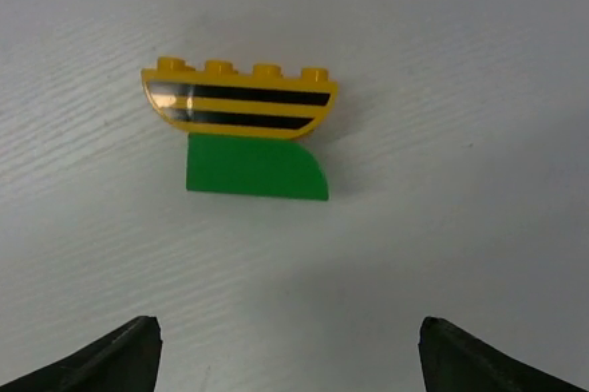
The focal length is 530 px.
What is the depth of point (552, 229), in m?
0.205
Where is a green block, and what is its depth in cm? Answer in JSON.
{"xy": [269, 167], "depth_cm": 17.4}
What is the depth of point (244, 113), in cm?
17.1
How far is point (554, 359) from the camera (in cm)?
21.6
